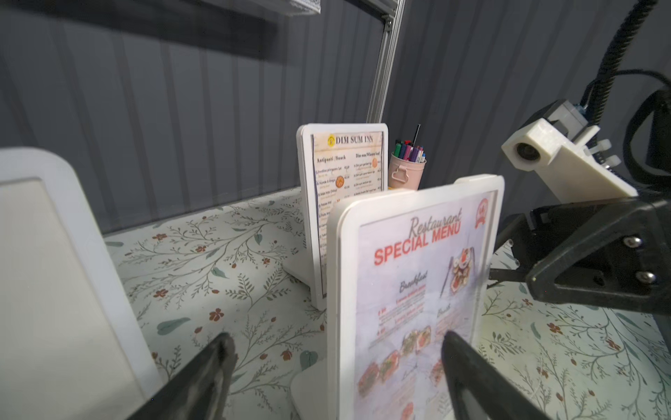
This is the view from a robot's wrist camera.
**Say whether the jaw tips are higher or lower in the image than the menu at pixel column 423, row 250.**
lower

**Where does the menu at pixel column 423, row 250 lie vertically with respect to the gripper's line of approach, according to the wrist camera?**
up: 0.004 m

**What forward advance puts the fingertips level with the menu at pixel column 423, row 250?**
about 0.053 m

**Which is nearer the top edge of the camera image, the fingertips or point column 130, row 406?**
the fingertips

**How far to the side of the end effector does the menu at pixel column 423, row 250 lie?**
right: 0.052 m

